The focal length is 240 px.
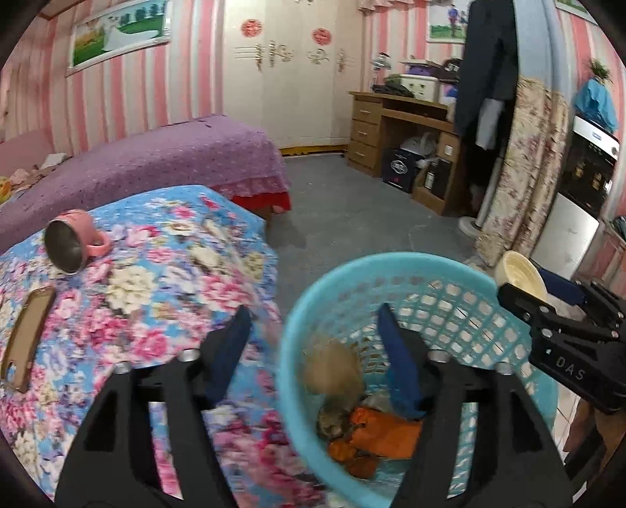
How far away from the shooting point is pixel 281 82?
1947 millimetres

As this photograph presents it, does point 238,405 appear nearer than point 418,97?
Yes

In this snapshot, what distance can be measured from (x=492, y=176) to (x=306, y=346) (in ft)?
4.910

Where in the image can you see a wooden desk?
[398,132]

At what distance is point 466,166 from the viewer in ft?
4.222

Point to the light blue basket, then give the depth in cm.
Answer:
(352, 266), 22.5 cm

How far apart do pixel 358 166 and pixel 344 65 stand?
4.158 ft

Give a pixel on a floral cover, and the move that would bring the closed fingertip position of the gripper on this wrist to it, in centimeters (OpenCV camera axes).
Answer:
(156, 273), offset (-15.2, -1.1, 6.9)

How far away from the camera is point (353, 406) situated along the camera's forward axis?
0.281 m

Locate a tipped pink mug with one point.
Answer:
(74,242)

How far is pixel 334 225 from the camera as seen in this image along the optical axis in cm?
128.2

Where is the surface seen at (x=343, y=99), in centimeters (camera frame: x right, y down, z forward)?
(34.7, -167.0, 232.8)

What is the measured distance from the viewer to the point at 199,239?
263 millimetres

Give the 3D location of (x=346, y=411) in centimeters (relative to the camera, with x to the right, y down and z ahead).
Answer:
(4.6, 22.1, 27.3)

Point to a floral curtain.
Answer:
[527,176]

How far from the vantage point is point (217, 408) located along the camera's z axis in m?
0.115

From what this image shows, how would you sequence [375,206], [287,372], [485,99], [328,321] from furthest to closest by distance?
1. [375,206]
2. [485,99]
3. [328,321]
4. [287,372]

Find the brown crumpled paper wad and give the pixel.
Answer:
(333, 365)

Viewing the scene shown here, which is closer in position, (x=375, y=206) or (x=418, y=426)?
(x=418, y=426)

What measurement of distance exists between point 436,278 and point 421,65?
2.073 m

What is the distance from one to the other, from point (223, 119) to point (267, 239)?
1.091 metres

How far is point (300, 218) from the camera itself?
133.1 centimetres

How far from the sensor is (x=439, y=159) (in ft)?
4.464
